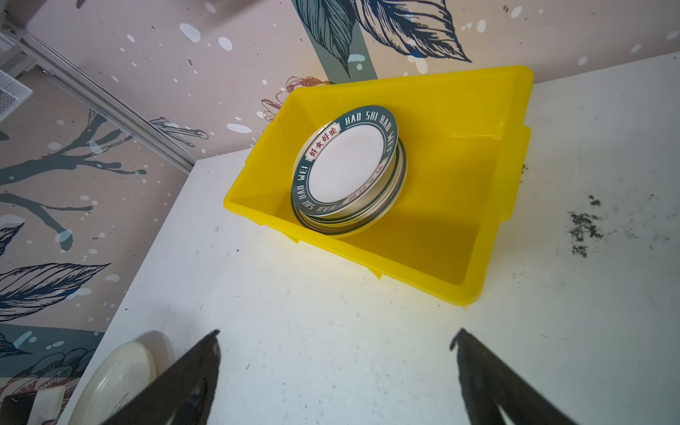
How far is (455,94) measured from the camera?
302 millimetres

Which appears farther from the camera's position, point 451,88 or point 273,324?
point 273,324

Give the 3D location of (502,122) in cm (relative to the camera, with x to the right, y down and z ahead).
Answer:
(20.7, -10.3, 30.2)

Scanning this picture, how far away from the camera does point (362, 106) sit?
14.62 inches

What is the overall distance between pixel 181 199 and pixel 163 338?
34.7 centimetres

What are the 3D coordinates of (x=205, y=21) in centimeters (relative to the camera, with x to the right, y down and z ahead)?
(-22.3, -29.3, 39.7)

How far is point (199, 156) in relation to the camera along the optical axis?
732mm

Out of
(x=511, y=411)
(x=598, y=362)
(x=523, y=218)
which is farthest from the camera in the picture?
(x=523, y=218)

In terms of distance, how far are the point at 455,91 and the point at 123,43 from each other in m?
0.61

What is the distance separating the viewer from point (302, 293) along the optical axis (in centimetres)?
35.5

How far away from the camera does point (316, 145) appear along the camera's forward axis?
1.348ft

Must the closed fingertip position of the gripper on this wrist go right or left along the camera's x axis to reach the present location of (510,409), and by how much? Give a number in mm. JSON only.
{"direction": "right", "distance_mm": 48}

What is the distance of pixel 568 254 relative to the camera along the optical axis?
0.24 metres

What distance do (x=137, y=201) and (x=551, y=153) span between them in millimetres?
882

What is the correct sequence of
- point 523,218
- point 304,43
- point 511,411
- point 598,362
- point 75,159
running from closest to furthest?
point 511,411 → point 598,362 → point 523,218 → point 304,43 → point 75,159

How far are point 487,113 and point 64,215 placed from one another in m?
0.84

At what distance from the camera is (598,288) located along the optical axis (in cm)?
22.2

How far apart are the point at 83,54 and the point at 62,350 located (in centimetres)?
59.4

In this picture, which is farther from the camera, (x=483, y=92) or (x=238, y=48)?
(x=238, y=48)

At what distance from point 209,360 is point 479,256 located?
0.19 metres

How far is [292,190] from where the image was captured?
0.38 metres

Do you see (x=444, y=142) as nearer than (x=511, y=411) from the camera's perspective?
No

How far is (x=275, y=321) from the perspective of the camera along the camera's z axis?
35.3 cm

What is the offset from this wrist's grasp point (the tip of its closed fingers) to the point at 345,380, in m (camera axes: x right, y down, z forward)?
(0.008, 0.136, 0.184)

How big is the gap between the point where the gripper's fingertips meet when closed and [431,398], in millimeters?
213

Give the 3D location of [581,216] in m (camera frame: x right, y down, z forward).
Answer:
(0.256, 0.007, 0.252)

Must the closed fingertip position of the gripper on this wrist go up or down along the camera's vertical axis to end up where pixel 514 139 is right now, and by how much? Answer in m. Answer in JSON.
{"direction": "up", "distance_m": 0.111}
